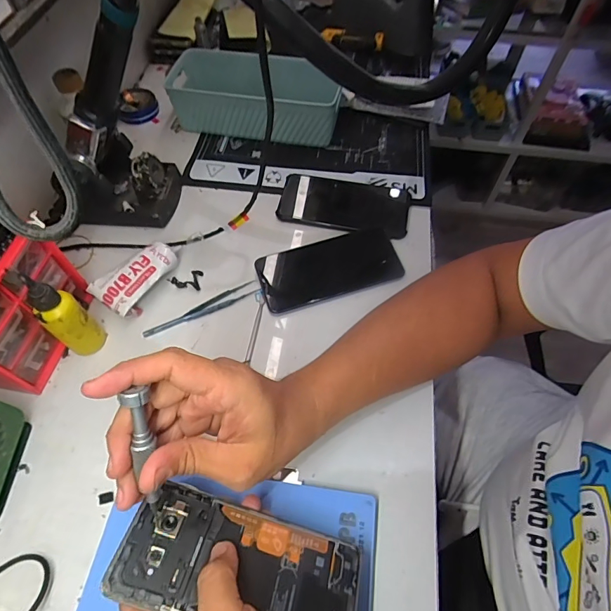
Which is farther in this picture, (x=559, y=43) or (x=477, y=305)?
(x=559, y=43)

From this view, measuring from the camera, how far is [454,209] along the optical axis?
1560 millimetres

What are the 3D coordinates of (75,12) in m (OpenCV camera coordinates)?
(-0.276, -0.351, 0.485)

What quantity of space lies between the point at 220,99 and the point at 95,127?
0.604 ft

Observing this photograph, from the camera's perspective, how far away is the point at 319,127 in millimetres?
559

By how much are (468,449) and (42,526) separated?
0.48 metres

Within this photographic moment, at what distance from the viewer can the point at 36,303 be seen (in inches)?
13.82

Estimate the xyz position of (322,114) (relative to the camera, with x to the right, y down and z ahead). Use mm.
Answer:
(23, -255, 540)

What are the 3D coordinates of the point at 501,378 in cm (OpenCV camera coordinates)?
(27.7, 10.3, 57.2)

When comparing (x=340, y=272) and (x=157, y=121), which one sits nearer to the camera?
(x=340, y=272)

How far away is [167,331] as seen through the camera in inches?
17.19

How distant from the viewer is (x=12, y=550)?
13.21 inches

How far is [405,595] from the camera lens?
0.32 m

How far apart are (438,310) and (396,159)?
31.1 centimetres

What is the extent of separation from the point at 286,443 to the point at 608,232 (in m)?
0.28

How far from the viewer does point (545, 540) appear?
33.0 centimetres

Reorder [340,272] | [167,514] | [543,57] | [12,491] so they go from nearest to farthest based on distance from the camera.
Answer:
[167,514] → [12,491] → [340,272] → [543,57]

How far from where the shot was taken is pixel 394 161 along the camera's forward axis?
0.58 metres

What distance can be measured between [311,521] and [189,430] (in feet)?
0.45

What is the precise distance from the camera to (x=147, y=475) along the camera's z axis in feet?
0.77

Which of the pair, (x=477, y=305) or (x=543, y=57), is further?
(x=543, y=57)

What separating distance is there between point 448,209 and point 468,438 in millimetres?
1200

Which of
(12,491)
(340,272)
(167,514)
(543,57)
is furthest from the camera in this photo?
(543,57)
